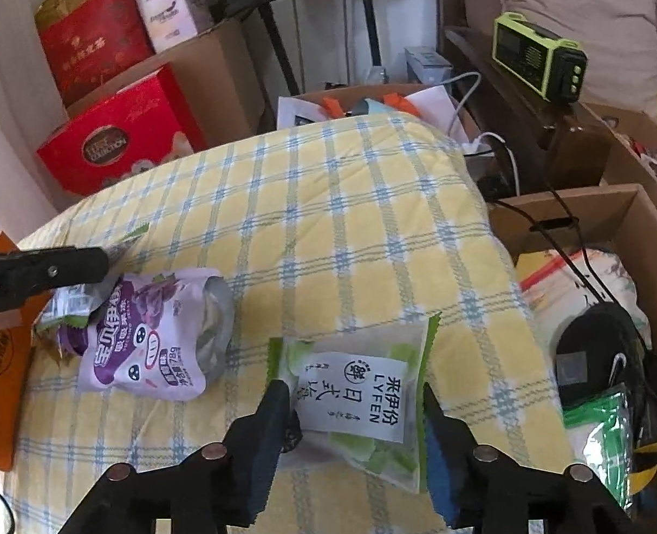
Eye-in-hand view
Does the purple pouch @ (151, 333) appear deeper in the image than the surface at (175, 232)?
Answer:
no
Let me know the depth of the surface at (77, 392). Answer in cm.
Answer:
15.6 centimetres
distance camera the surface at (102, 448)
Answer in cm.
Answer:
13.1 centimetres
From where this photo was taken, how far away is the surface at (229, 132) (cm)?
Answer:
63.8 centimetres
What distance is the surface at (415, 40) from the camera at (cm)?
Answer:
80.2 centimetres
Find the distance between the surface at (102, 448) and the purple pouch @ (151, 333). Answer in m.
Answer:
0.078 metres
